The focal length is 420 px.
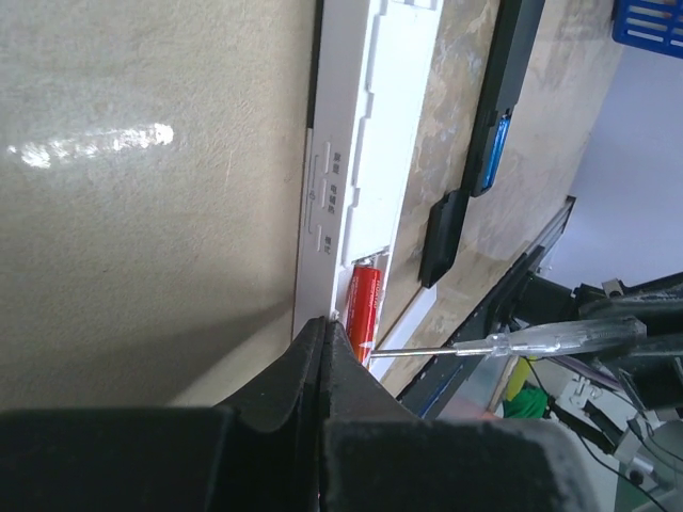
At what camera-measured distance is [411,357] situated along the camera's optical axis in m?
0.32

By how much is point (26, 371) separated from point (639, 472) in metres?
1.06

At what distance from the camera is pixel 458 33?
18.3 centimetres

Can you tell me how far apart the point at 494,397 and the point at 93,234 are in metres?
0.91

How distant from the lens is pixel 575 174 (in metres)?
0.71

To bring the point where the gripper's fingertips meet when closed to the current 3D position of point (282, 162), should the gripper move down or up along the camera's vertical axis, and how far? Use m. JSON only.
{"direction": "up", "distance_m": 0.054}

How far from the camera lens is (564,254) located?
2.582ft

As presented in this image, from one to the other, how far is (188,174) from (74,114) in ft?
0.09

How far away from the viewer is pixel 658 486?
0.79m

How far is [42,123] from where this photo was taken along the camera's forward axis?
0.07 metres

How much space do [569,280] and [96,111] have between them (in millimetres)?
866

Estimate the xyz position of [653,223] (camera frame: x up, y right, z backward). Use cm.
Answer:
(5.9, 50.0, -67.4)

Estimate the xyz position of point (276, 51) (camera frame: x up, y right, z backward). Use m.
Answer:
(0.055, -0.019, -0.109)

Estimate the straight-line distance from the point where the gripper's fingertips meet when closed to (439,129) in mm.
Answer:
118

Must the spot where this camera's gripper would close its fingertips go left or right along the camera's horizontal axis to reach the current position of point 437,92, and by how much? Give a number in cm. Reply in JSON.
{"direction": "right", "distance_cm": 4.8}

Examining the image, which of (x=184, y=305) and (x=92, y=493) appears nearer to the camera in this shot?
(x=92, y=493)

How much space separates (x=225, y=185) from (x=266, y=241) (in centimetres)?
2.7

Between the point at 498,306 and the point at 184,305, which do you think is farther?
the point at 498,306

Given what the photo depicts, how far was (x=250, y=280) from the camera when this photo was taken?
13.5 cm

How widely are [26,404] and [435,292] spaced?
238mm

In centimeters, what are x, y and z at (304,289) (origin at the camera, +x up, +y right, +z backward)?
(-1.1, -1.6, -15.1)

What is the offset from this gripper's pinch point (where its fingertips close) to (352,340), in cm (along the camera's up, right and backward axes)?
(-0.5, 1.0, -0.2)

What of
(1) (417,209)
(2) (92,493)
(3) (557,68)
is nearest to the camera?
(2) (92,493)

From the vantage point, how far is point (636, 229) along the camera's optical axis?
27.33 inches

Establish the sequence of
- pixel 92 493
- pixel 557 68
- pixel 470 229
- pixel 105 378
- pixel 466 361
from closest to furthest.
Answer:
pixel 92 493 < pixel 105 378 < pixel 470 229 < pixel 557 68 < pixel 466 361

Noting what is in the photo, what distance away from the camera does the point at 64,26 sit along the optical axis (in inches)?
2.80

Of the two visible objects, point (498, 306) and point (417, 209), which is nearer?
point (417, 209)
